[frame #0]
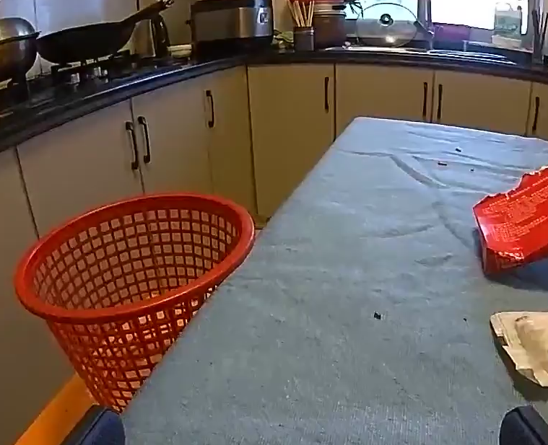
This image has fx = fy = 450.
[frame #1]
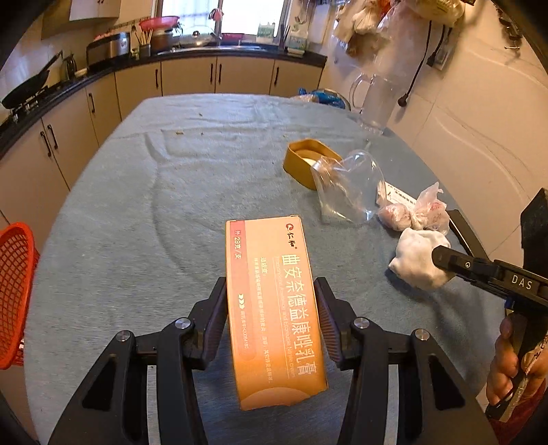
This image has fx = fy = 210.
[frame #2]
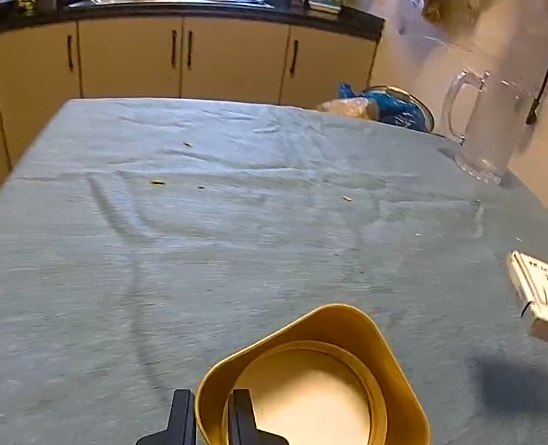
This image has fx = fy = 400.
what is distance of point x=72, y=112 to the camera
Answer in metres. 0.461
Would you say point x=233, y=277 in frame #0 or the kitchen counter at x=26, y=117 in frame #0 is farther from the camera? kitchen counter at x=26, y=117 in frame #0
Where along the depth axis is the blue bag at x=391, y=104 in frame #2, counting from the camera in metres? 0.946
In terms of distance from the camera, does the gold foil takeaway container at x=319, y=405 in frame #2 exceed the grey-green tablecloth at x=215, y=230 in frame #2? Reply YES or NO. NO.
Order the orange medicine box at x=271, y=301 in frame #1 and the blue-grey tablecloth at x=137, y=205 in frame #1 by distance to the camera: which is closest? orange medicine box
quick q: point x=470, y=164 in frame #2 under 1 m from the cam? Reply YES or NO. YES.
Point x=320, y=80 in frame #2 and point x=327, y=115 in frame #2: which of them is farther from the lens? point x=320, y=80 in frame #2
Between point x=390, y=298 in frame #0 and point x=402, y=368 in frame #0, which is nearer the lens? point x=402, y=368 in frame #0
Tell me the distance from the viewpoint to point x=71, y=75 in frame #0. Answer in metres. 1.029
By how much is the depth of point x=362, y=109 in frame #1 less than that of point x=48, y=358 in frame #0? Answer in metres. 0.406
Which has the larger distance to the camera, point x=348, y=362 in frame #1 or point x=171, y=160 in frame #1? point x=171, y=160 in frame #1
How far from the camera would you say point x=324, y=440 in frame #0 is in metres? 0.174
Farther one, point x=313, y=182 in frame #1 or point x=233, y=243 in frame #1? point x=313, y=182 in frame #1
